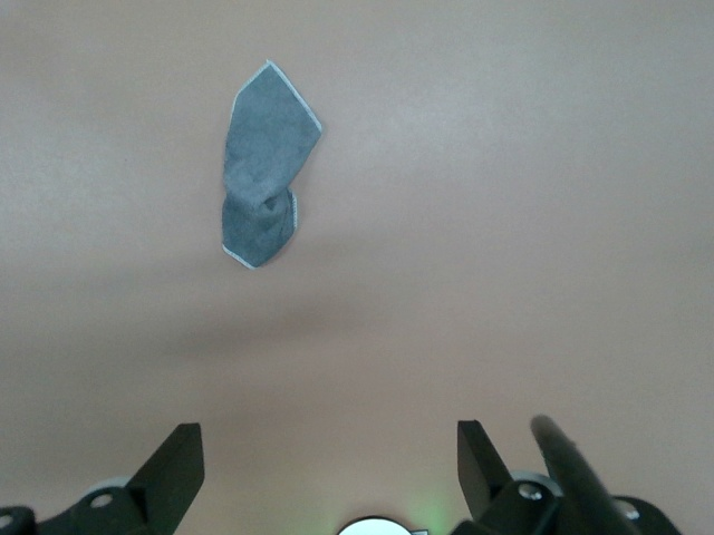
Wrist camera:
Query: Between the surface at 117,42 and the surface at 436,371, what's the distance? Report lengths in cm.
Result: About 62.7 cm apart.
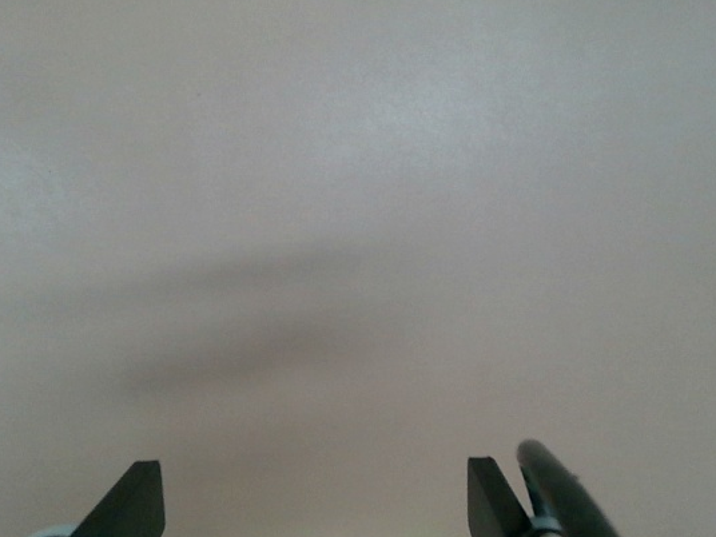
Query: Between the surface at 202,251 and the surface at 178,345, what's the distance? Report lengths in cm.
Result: About 11.8 cm apart.
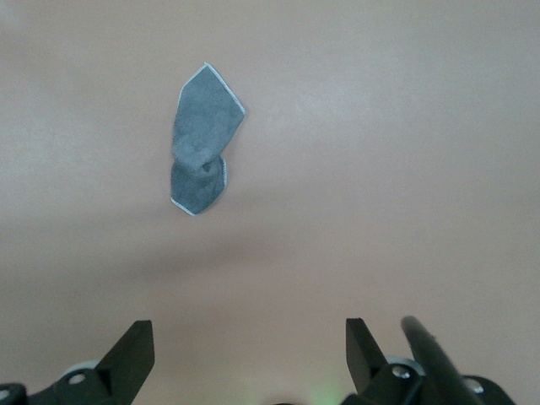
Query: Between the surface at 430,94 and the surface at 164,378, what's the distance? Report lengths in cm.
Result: About 77.2 cm apart.
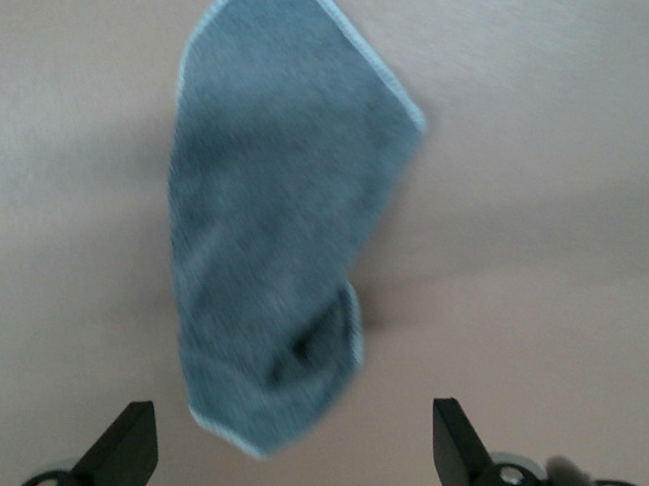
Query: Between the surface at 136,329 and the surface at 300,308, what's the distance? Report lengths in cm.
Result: About 10.8 cm apart.
